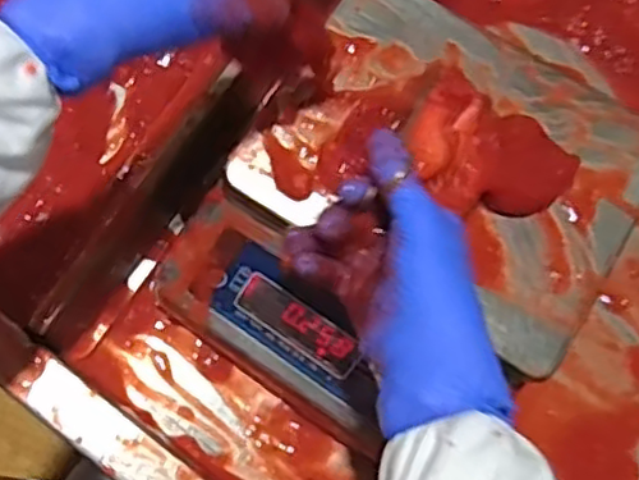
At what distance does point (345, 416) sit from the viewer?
551 mm

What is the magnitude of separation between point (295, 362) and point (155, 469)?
0.117m

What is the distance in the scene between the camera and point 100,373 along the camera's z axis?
1.823 feet

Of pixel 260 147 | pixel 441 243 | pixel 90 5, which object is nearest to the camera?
pixel 90 5

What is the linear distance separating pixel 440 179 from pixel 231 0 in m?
0.180

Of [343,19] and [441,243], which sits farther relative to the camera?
[343,19]

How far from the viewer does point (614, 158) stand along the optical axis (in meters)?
0.537

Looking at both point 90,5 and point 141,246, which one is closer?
point 90,5

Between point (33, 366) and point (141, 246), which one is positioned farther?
point (141, 246)

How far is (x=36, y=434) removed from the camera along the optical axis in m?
1.240

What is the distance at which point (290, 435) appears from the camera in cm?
58.0

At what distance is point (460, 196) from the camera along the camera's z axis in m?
0.494

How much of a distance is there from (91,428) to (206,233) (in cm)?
15.2

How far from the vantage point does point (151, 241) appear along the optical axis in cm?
57.8

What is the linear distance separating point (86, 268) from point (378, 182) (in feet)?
0.715

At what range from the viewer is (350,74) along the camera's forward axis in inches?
20.44

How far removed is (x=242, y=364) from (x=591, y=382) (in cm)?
25.2

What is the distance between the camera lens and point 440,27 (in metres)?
0.548

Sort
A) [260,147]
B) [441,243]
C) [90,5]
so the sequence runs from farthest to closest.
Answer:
[260,147] → [441,243] → [90,5]

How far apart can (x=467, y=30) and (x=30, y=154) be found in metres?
0.327

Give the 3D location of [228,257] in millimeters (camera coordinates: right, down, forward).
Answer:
(-63, 12, 528)

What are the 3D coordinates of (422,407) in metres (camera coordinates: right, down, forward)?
(0.043, 0.077, 0.391)

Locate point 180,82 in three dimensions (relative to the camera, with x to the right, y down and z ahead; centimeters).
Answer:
(-11.1, -12.6, 61.4)
